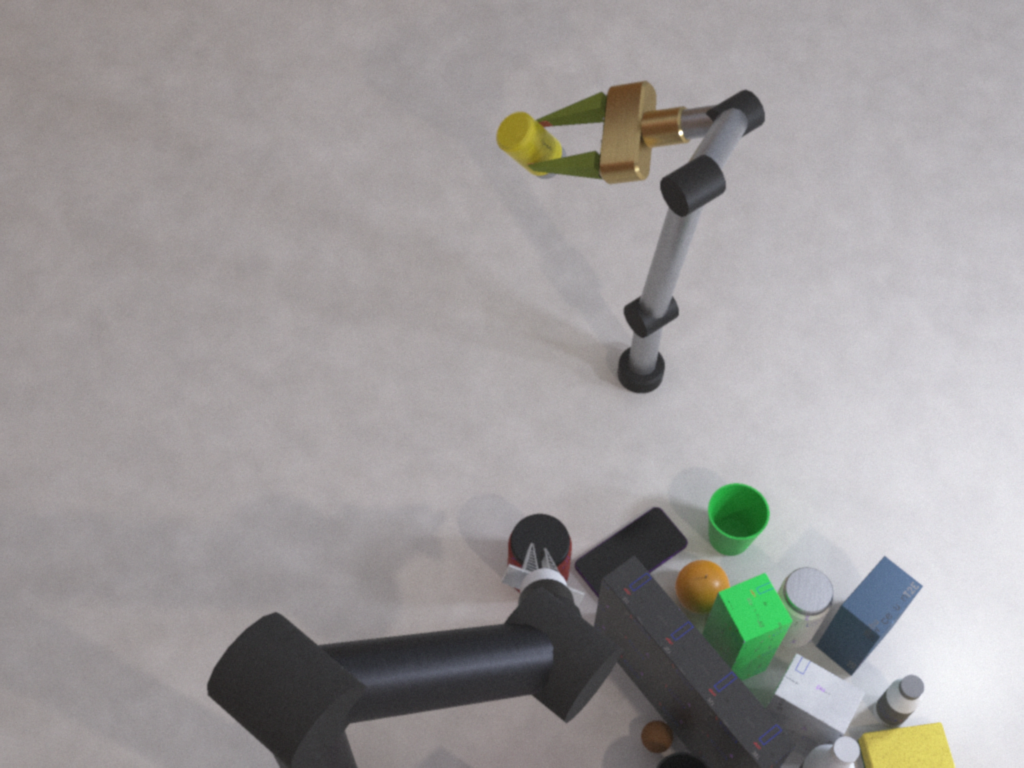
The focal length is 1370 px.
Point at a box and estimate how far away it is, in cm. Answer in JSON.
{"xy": [747, 625], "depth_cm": 170.6}
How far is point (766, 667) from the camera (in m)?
1.87
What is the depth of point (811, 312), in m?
2.17
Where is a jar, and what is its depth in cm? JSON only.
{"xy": [528, 142], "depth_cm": 194.4}
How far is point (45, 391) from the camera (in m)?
2.10
